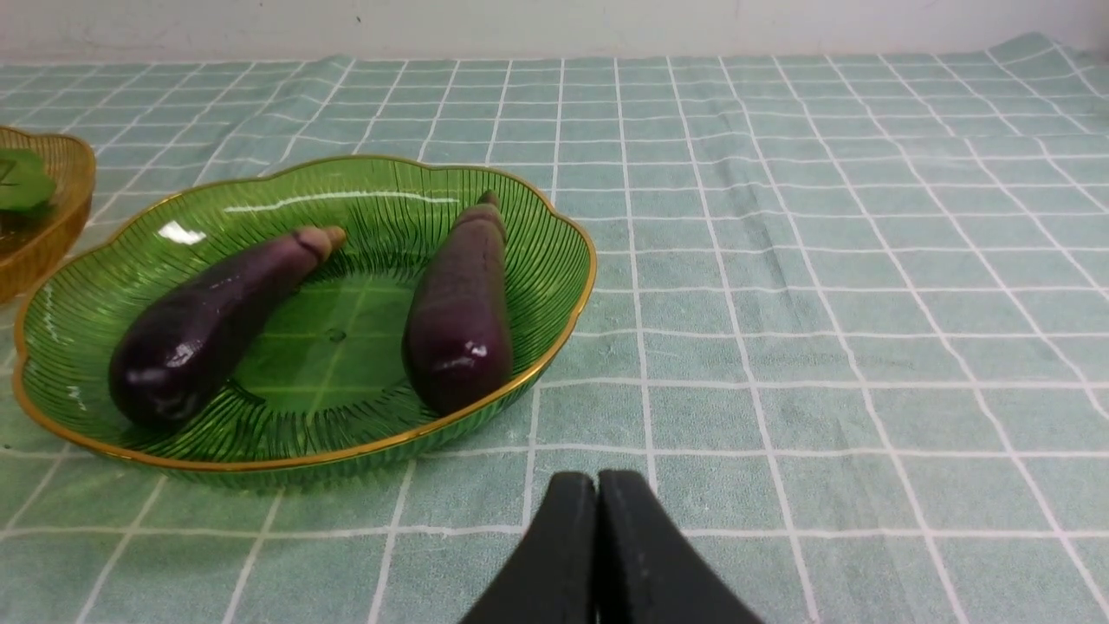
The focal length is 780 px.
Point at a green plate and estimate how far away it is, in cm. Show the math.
Pixel: (317, 414)
Endpoints: (13, 389), (595, 260)
Size in pixels = √((595 - 13)² + (389 - 260)²) = 596 px
True size ≈ 23.7 cm
Depth = focal length × true size / size in pixels = 780 × 23.7 / 596 = 31.0 cm
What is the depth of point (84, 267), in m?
0.370
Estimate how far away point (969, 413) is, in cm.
33.0
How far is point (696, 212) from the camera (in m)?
0.484
